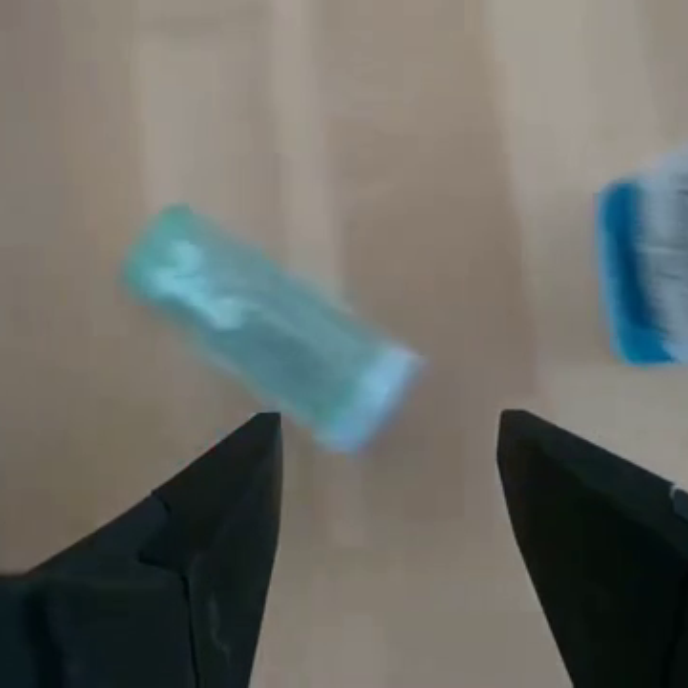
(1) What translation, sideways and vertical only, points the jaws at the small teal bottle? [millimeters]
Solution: 28 mm to the left; 8 mm up
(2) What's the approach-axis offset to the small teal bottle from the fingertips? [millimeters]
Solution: 41 mm
